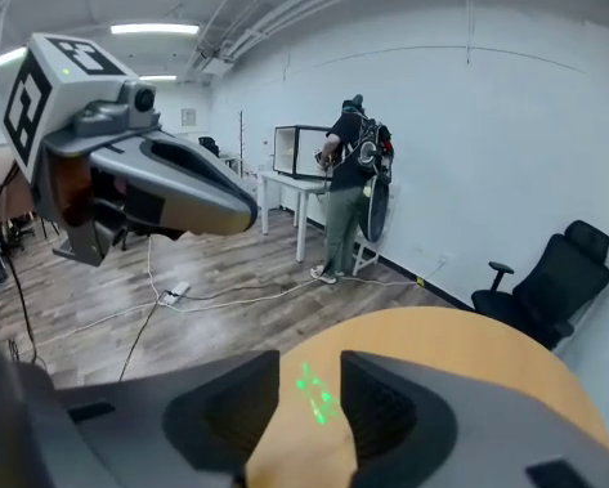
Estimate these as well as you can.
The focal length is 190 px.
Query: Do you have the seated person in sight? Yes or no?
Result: No.
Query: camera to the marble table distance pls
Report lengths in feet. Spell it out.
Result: Not in the image.
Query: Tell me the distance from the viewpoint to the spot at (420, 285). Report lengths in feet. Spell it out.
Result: Six feet.
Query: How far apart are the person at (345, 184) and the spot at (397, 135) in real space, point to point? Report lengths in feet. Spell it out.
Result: Three feet.
